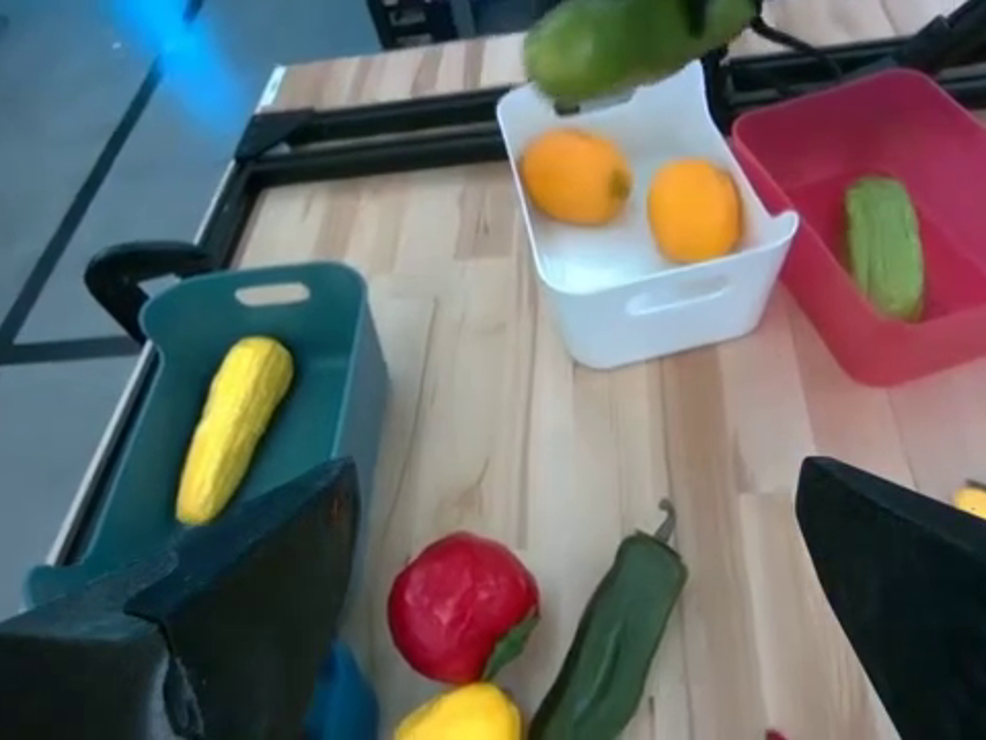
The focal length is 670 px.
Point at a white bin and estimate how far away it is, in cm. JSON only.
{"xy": [646, 309], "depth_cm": 36.2}
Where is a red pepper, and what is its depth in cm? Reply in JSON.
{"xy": [461, 605], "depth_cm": 28.1}
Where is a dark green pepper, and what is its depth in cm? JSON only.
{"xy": [615, 621], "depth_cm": 29.6}
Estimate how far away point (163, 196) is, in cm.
210.1
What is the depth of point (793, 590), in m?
0.318
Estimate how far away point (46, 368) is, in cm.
172.1
